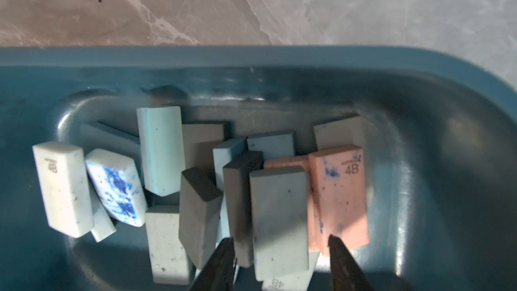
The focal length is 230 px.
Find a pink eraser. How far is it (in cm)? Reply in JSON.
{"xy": [334, 164], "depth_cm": 10.2}
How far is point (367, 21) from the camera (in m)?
0.118
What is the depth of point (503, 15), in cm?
10.9
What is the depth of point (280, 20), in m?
0.123
